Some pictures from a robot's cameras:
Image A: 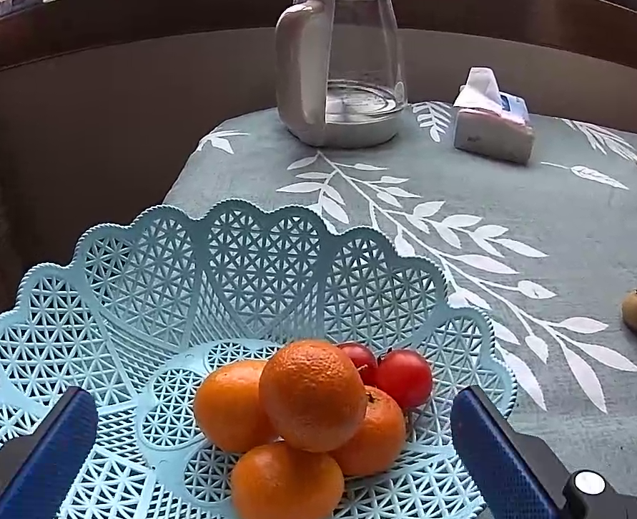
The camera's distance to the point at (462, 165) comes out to 44.1 cm.
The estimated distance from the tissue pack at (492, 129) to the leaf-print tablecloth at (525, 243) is 18.5 cm.
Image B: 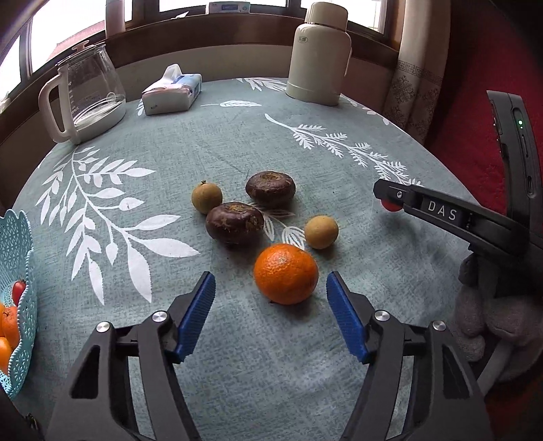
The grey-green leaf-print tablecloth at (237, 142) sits 24.8 cm from the camera.
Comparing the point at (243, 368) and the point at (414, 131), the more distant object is the point at (414, 131).
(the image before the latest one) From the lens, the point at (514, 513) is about 7.6 cm away.
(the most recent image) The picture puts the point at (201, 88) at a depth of 39.1 cm.
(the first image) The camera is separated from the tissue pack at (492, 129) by 45.7 cm.
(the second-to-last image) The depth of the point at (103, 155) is 76.9 cm.
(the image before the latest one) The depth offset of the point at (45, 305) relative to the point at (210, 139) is -32.8 cm.
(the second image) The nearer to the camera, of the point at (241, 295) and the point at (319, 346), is the point at (319, 346).
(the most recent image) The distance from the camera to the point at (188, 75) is 33.8 cm.
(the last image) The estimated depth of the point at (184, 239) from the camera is 15.7 cm.
